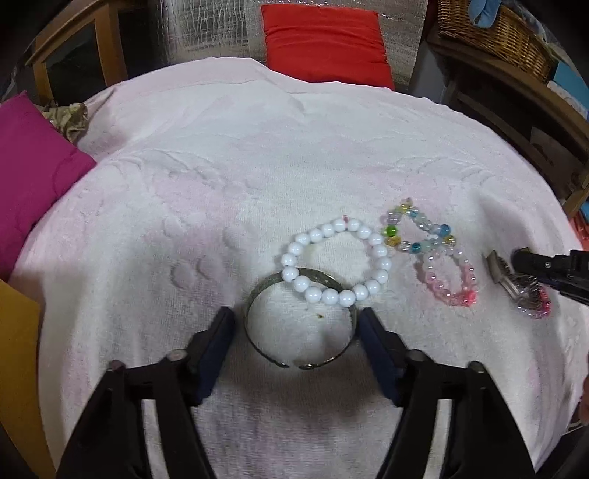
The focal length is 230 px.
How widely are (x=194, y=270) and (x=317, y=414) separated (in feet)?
0.350

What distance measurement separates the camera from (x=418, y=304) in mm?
119

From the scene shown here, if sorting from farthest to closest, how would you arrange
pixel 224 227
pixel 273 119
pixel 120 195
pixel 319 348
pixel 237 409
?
pixel 273 119 → pixel 120 195 → pixel 224 227 → pixel 319 348 → pixel 237 409

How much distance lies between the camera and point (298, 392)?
0.310ft

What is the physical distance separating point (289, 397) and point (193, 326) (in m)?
0.062

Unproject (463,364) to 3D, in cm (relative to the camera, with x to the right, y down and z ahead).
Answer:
(10.1, 6.6, 9.4)

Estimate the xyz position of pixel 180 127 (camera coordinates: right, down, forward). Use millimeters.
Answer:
(-172, -189, 273)

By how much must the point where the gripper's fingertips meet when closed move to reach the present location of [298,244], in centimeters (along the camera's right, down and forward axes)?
(0.3, -4.0, 1.1)

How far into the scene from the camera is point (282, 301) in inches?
4.82

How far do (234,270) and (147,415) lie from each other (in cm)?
10.2

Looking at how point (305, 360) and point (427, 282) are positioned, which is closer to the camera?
point (305, 360)

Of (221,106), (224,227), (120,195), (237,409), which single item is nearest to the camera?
(237,409)

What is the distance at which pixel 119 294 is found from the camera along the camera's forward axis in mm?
115

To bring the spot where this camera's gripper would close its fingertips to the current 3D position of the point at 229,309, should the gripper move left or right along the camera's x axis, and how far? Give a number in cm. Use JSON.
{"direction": "left", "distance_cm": 3.3}

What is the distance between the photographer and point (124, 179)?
18.2 cm

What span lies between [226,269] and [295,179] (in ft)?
0.295

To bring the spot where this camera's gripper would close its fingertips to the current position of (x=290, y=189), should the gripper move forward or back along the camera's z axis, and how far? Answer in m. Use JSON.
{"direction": "forward", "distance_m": 0.037}

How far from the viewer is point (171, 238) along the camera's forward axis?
14.2 cm

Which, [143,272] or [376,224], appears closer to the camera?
[143,272]

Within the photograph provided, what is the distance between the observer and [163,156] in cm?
20.5

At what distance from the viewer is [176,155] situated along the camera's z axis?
206 mm

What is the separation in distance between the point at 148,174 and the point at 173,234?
0.308 feet

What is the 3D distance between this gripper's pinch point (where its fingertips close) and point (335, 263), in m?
0.038

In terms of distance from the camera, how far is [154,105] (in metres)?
0.288

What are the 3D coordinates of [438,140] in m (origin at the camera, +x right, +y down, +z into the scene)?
(0.206, -0.160, 0.244)

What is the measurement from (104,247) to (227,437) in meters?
0.163

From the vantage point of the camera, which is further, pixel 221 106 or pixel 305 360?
pixel 221 106
